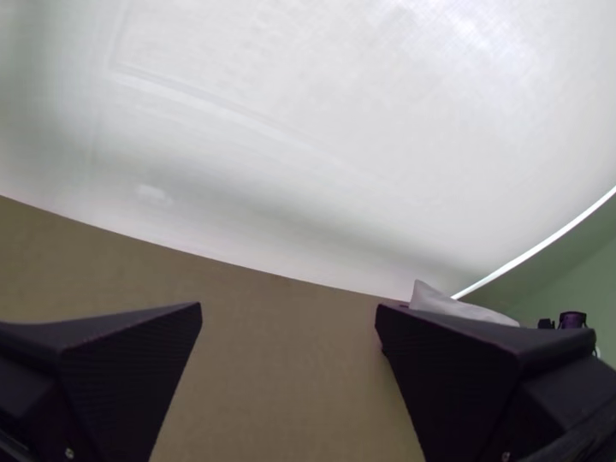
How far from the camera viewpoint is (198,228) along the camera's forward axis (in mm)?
501

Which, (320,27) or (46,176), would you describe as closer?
(320,27)

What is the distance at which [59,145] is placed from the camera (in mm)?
297

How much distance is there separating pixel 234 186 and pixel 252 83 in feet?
0.577

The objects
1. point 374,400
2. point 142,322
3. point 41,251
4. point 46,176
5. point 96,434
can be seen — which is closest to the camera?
point 96,434

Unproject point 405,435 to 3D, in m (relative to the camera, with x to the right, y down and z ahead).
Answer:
(0.225, 0.452, 0.515)

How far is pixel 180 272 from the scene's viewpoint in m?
0.440

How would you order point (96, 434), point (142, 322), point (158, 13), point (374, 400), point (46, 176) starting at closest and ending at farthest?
1. point (96, 434)
2. point (142, 322)
3. point (158, 13)
4. point (46, 176)
5. point (374, 400)

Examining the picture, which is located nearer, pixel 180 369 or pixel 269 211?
pixel 180 369

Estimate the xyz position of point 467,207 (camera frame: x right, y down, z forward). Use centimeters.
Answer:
(35.1, -5.2, 58.0)

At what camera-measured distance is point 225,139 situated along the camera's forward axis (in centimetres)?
36.5

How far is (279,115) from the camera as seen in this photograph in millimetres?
352

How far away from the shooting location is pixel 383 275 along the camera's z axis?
2.566 ft

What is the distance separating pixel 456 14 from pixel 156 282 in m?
0.554

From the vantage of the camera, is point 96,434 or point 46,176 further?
point 46,176

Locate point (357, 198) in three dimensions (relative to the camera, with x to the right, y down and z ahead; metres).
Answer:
(0.086, -0.057, 0.505)

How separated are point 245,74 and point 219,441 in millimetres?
478

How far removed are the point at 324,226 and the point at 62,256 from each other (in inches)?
18.04

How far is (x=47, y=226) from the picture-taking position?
1.060 feet

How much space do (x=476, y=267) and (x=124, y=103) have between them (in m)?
1.034

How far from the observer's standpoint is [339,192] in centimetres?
48.5

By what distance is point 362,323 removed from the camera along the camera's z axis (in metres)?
0.626

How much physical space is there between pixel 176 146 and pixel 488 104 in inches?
18.13
